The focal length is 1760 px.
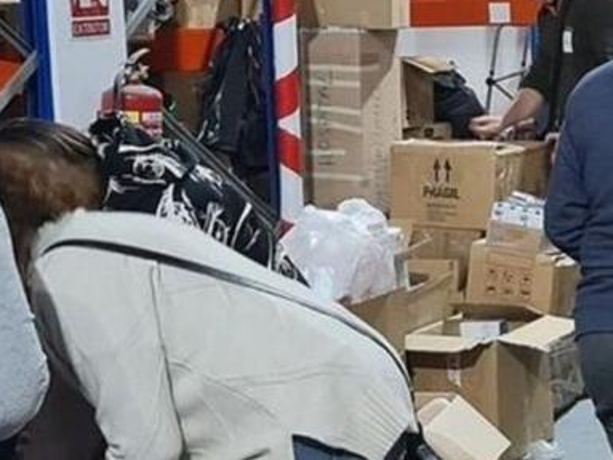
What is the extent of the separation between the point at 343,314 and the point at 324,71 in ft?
11.1

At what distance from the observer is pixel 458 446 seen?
3824 mm

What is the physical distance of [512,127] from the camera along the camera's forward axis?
18.5 feet

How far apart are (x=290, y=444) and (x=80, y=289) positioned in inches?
12.8

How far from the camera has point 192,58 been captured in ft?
18.4

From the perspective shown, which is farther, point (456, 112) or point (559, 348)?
point (456, 112)

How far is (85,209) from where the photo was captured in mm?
2290

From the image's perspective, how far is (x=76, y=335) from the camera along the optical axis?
2190mm

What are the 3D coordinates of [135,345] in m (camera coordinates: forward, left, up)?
(2.18, 0.20, -0.14)

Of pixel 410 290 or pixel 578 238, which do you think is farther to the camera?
pixel 410 290

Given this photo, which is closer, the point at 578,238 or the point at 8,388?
the point at 8,388

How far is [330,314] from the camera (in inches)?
92.6

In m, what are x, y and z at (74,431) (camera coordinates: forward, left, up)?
(2.37, 0.30, -0.26)

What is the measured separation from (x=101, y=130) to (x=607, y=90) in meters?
0.84

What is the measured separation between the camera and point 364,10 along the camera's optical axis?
18.4ft

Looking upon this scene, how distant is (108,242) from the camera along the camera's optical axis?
7.23ft

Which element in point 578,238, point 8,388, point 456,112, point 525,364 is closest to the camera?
point 8,388

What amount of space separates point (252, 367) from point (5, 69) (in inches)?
78.4

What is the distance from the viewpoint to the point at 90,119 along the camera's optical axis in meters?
3.89

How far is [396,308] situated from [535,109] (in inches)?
51.4

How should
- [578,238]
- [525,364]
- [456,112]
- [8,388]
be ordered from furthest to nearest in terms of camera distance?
[456,112]
[525,364]
[578,238]
[8,388]

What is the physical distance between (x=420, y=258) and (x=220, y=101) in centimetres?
78

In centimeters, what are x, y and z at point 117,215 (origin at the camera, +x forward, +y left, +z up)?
(228, 24, 2)
